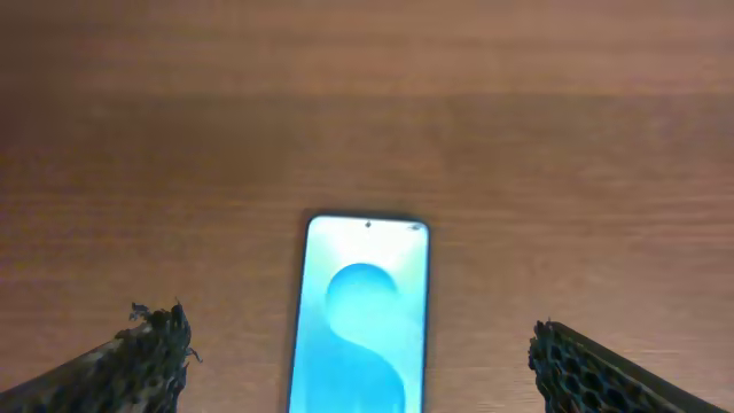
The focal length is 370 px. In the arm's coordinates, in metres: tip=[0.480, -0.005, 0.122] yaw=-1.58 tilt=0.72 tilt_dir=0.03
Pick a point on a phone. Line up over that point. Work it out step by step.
Phone: at (361, 310)
Going straight down, the gripper lands at: (372, 320)
Gap right in the image ≈ -0.007 m
Gap up in the image ≈ 0.006 m
Image right, in the arm's axes = (cos(yaw), sin(yaw)) = (cos(-1.58), sin(-1.58)) = (-0.009, -1.000)
Image up, in the arm's axes = (-sin(yaw), cos(yaw)) = (1.000, -0.009)
Move = gap right × image right + gap up × image up = -0.007 × (-0.009, -1.000) + 0.006 × (1.000, -0.009) = (0.006, 0.007) m
Target = tip + move = (0.480, -0.005) + (0.006, 0.007) = (0.486, 0.002) m
Length of the move = √(0.006² + 0.007²) = 0.009 m
Lined up to begin with (within 0.02 m)? 0.009 < 0.02, so yes
